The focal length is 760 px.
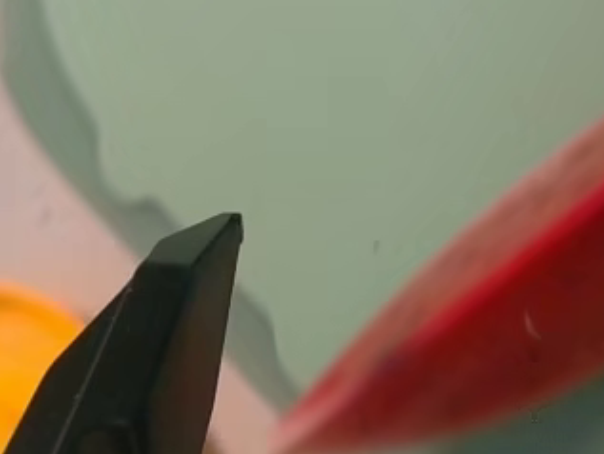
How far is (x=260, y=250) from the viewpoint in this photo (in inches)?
9.86

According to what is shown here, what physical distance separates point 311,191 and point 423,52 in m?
0.056

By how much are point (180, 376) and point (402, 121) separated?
0.140 meters

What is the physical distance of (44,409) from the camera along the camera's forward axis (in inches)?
3.29

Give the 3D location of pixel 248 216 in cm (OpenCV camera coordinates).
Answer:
(-1.7, -0.4, 25.3)

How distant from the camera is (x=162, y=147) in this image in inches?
10.88

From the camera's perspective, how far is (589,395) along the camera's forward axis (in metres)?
0.179

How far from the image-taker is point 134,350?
90mm

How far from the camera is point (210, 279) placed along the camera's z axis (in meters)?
0.109

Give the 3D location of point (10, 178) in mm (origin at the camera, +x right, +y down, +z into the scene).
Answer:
(-117, -20, 319)

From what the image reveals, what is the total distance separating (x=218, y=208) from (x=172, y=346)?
17.0cm

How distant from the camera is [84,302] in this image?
0.289m

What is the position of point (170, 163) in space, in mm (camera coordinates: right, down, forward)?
(-46, -23, 274)

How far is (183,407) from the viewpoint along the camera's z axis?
97 millimetres

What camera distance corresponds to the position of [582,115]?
0.184 metres
